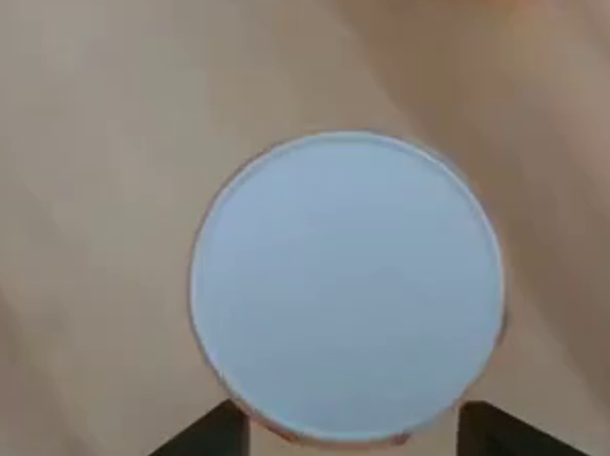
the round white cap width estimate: 0.044 metres
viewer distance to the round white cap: 0.095 metres
